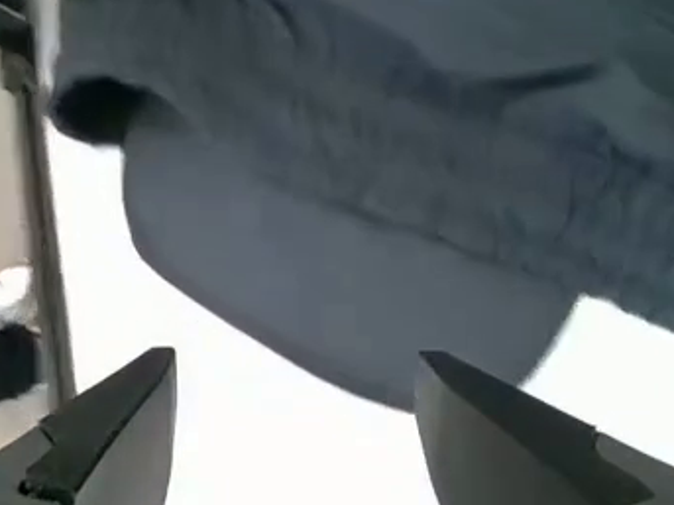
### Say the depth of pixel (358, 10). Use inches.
approximately 8.7 in

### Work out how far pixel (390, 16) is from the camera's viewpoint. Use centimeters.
approximately 21.7 cm

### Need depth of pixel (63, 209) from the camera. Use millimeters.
approximately 263 mm

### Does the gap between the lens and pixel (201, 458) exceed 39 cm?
no

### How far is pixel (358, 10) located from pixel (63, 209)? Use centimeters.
approximately 14.7 cm

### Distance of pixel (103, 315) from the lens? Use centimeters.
approximately 25.3 cm

